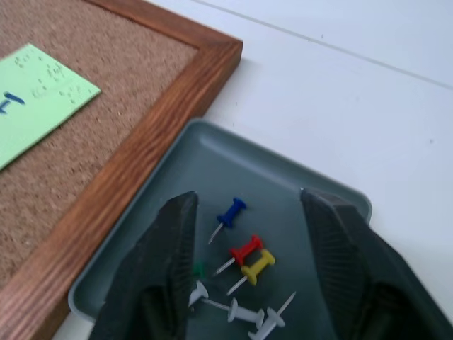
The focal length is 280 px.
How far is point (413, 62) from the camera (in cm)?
20.2
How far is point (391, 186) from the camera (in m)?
0.149
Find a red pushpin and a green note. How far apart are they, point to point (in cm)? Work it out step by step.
Red pushpin: pixel (239, 254), depth ≈ 11.6 cm
Green note: pixel (41, 92), depth ≈ 13.0 cm
Difference in the image plane ≈ 11.7 cm
Depth difference = 13.0 - 11.6 = 1.4 cm
Straight-line distance = √(difference in the image plane² + depth difference²) = √(11.7² + 1.4²) = 11.8 cm
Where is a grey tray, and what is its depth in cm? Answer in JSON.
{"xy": [209, 162], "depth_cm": 13.6}
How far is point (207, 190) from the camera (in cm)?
12.9
